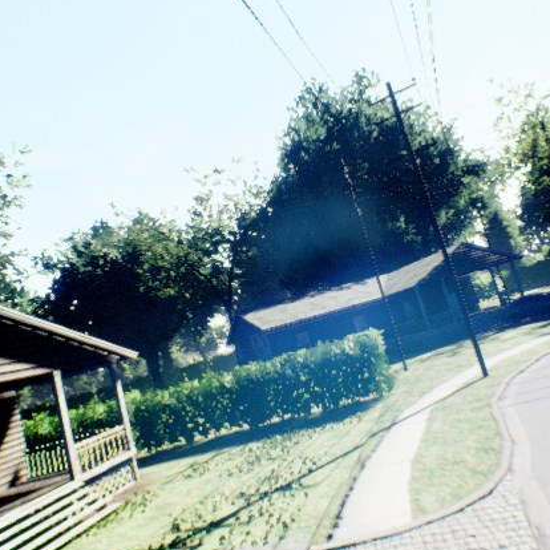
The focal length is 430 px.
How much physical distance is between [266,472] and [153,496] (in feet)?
12.5

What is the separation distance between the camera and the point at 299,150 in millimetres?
57423

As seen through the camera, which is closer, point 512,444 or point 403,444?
point 512,444

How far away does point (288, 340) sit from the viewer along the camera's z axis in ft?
102

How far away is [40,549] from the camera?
38.4ft

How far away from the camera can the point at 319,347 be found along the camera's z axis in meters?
17.9

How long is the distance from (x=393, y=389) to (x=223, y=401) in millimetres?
7427

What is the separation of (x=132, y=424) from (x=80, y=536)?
380 inches

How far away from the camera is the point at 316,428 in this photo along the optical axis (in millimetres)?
15410

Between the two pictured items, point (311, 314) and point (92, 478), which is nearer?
point (92, 478)

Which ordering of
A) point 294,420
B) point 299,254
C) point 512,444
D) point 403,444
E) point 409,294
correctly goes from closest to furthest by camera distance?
point 512,444, point 403,444, point 294,420, point 409,294, point 299,254

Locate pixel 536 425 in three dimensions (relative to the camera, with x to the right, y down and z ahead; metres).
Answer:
(5.87, 3.38, 9.01)

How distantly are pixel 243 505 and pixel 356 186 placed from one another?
4136cm

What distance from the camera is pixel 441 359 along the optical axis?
2165cm

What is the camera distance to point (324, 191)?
45828 mm

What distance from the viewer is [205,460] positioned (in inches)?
628

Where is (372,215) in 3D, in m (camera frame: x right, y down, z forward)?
(10.59, -6.31, 44.37)

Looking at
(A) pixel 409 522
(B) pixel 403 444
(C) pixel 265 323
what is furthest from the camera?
(C) pixel 265 323

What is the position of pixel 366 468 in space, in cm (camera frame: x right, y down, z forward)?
(211, 438, 952)

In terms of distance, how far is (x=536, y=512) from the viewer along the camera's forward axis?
228 inches

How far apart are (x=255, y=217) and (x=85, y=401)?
4257 centimetres

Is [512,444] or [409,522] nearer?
[409,522]

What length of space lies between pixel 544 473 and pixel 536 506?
3.65 ft
